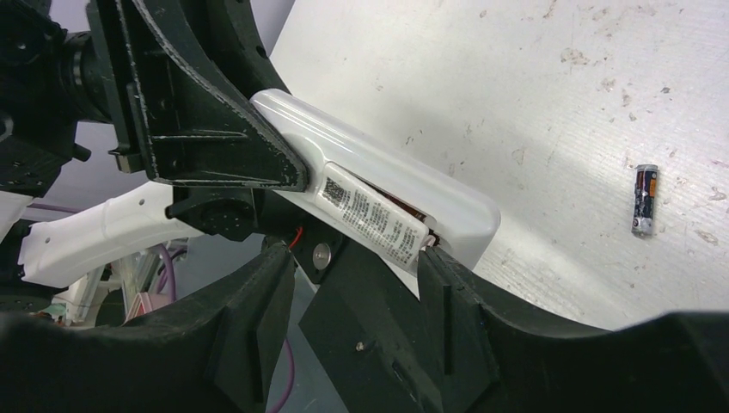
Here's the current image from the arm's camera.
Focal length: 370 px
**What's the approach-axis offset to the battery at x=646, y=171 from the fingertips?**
7.5 cm

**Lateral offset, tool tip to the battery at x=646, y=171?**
17.3 cm to the right

